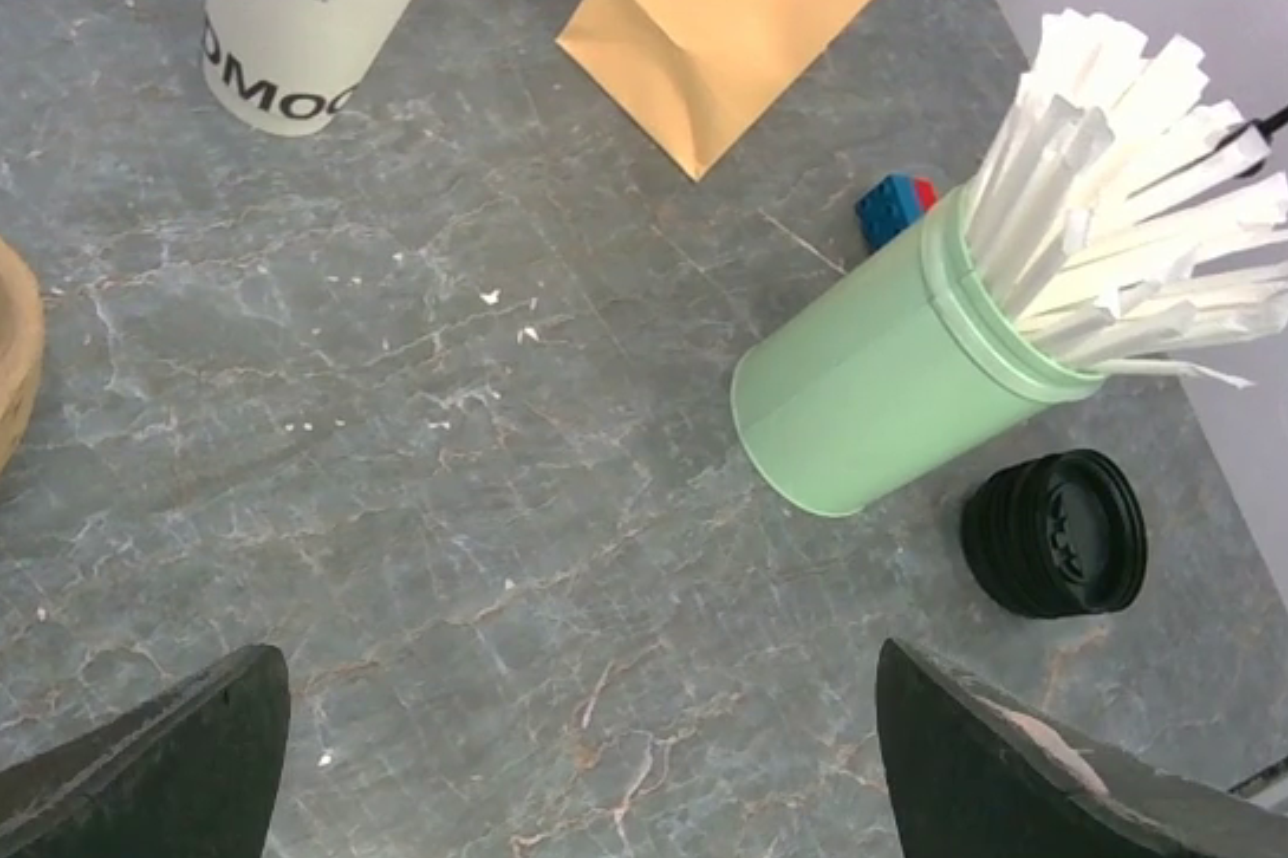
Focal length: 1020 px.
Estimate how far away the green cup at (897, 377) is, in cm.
47.6
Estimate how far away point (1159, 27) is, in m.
0.817
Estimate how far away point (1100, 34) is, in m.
0.389
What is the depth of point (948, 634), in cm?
55.7
